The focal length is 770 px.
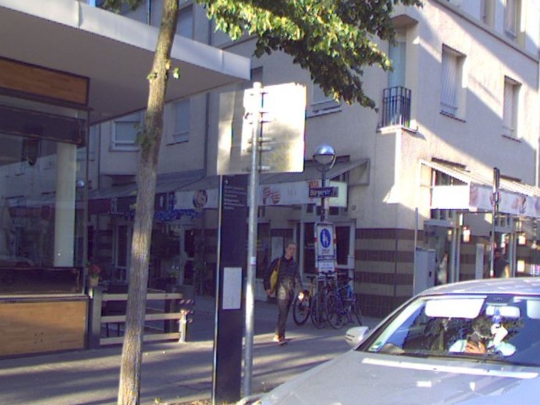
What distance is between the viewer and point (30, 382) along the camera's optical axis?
7950mm

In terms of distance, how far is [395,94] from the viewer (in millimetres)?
18766

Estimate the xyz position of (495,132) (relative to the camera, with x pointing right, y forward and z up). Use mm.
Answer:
(6130, 21764, 1809)

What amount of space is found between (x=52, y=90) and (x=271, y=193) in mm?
9739

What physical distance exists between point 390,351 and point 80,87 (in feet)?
22.7

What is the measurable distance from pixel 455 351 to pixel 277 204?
16.2 meters

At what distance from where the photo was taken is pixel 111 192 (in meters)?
27.3

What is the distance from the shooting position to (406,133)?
58.2ft

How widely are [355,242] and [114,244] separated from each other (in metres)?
13.7

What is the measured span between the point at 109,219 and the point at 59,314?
2007 centimetres

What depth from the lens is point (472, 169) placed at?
19.4 metres

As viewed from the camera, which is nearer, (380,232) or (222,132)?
(222,132)

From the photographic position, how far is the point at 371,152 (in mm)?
18386

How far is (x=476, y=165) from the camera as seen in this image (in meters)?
20.8

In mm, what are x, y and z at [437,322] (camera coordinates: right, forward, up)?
(1233, 5766, -863)

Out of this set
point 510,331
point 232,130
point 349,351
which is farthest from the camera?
point 232,130

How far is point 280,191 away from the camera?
19.0 meters

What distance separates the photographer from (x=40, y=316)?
9.73 metres

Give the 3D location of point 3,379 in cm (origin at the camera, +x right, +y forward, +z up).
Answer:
(-288, 802, -184)

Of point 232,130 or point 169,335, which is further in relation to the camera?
point 169,335

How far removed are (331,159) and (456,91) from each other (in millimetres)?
3836

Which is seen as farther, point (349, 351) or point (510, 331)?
point (510, 331)

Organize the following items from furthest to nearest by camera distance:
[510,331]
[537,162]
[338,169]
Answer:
[537,162] → [338,169] → [510,331]
